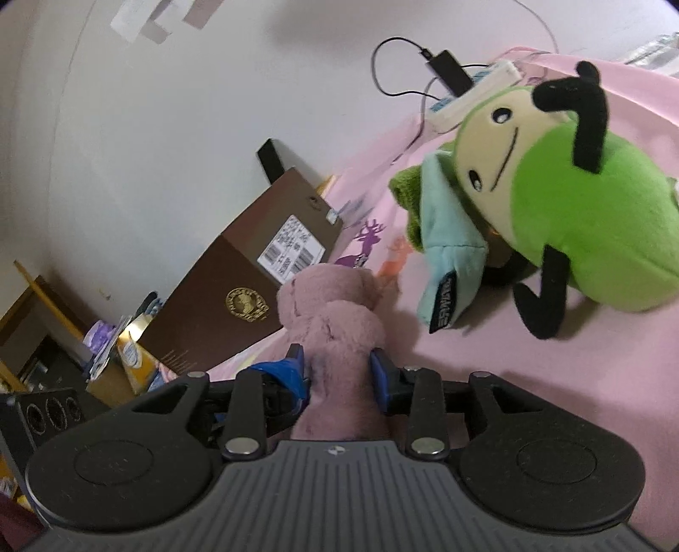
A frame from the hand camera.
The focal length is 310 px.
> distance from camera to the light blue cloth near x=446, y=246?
approximately 127 mm
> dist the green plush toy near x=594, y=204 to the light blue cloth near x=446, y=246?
approximately 68 mm
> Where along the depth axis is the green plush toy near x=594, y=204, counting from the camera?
approximately 65 mm
